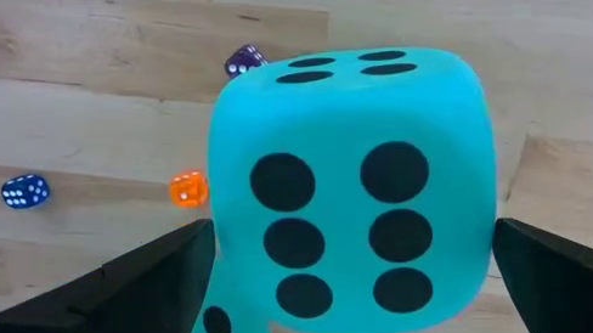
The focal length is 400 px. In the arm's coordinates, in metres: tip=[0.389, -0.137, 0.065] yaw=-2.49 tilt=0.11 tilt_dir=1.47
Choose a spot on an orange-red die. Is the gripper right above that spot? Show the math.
Orange-red die: at (188, 185)
Going straight down, the gripper lands at: (356, 232)
Gap right in the image: about -0.078 m
Gap up in the image: about -0.023 m (measured parallel to the ground, though from here the point appears above the landing spot)
Image right, in the arm's axes = (cos(yaw), sin(yaw)) = (cos(-2.49), sin(-2.49)) = (-0.795, -0.606)
Image up, in the arm's axes = (-sin(yaw), cos(yaw)) = (0.606, -0.795)
Move = gap right * image right + gap up * image up = -0.078 * (-0.795, -0.606) + (-0.023) * (0.606, -0.795) = (0.048, 0.066) m
New position = tip + move = (0.389, -0.137) + (0.048, 0.066) = (0.437, -0.071) m
Distance to move = sqrt(0.048^2 + 0.066^2) = 0.082 m
Lined up (within 0.02 m)? 0.082 >= 0.02, so no
